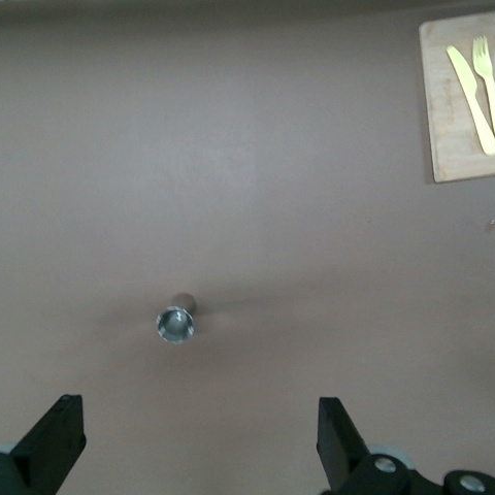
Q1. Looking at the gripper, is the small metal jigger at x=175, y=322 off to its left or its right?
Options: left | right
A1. left

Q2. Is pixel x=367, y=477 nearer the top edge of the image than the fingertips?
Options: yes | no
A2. no

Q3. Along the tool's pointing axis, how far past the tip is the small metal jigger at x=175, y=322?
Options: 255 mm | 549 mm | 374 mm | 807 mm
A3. 374 mm

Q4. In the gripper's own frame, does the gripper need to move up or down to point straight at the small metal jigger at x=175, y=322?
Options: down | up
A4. down

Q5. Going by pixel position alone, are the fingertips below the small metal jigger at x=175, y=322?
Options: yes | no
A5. yes

